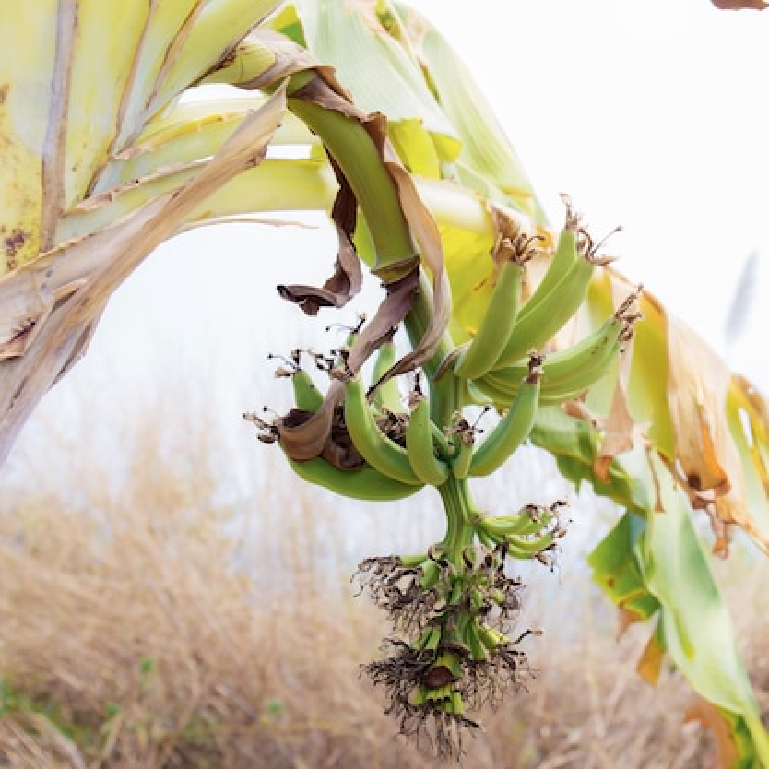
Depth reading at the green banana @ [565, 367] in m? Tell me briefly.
Depth: 1.57 meters.

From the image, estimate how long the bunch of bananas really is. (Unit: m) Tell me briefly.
Around 0.46 meters long.

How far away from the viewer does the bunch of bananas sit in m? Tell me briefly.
I'd estimate 1.45 meters.

